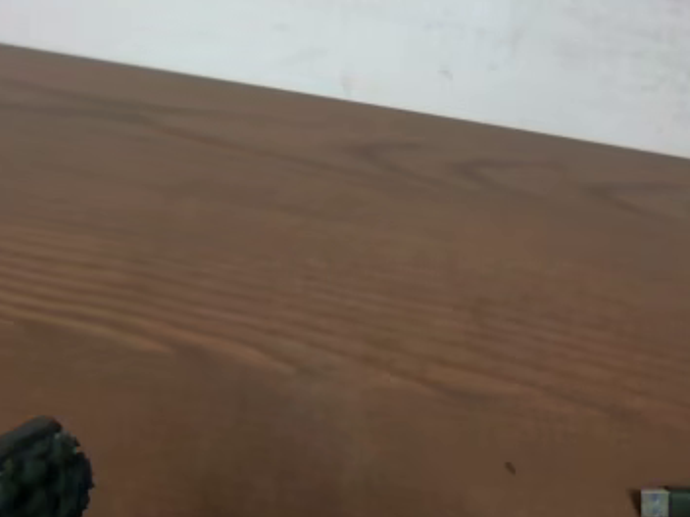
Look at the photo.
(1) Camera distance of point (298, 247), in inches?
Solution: Looks like 15.9 in.
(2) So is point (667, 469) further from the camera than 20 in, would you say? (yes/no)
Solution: no
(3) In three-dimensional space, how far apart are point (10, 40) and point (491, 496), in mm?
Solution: Straight line: 589 mm.
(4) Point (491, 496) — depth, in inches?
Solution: About 10.7 in from the camera.
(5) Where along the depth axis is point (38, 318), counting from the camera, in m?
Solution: That's 0.331 m.
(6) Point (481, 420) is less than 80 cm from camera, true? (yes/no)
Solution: yes
